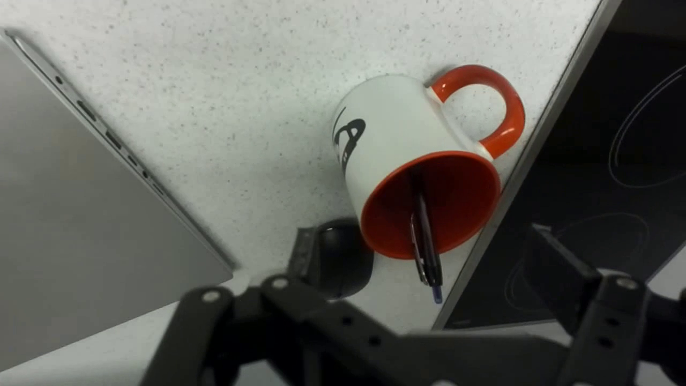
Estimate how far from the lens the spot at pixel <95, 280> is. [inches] About 12.5in.
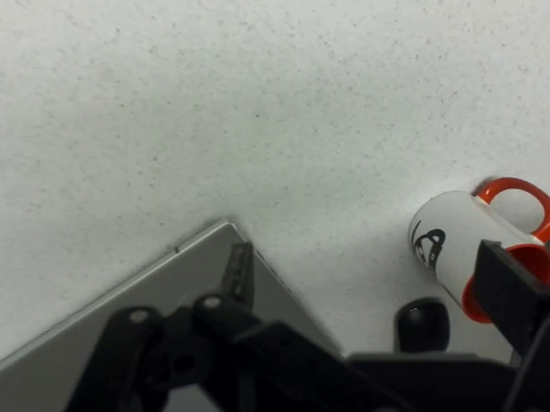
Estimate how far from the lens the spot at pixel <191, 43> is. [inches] About 12.2in.
